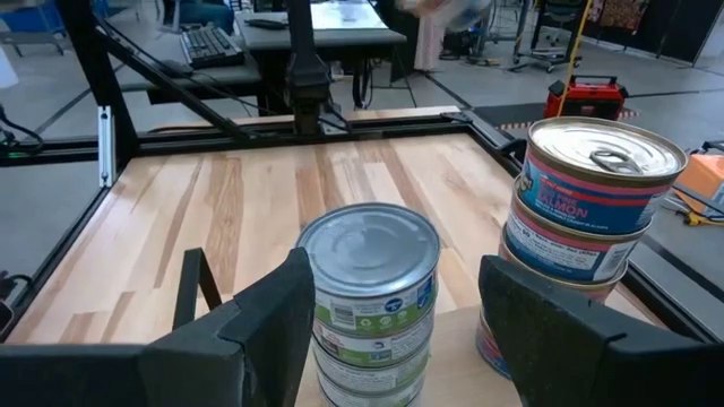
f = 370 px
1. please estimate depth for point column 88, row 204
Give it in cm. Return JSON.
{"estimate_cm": 58.6}
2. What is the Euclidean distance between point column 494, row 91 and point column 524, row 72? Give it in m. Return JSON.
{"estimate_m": 0.896}
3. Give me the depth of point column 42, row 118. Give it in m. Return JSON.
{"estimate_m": 2.929}
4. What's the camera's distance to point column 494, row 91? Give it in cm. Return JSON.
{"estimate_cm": 381.5}
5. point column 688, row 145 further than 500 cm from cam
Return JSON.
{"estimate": false}
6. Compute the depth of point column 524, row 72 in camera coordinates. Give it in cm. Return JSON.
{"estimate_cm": 439.0}
